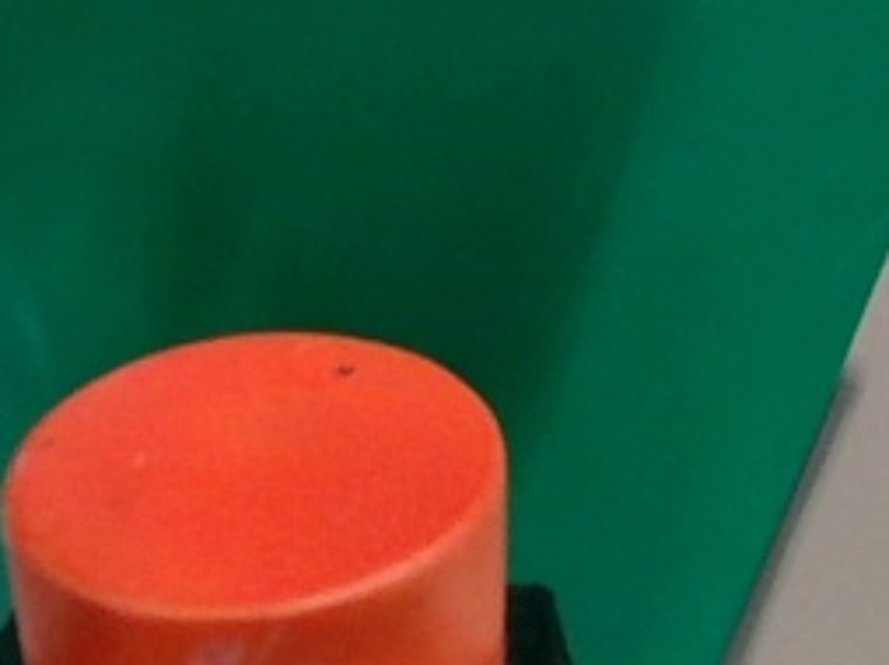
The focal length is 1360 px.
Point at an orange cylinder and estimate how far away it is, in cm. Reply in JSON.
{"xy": [260, 516], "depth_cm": 11.7}
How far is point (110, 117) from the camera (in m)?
0.181
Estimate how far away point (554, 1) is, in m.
0.190
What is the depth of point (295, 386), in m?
0.136
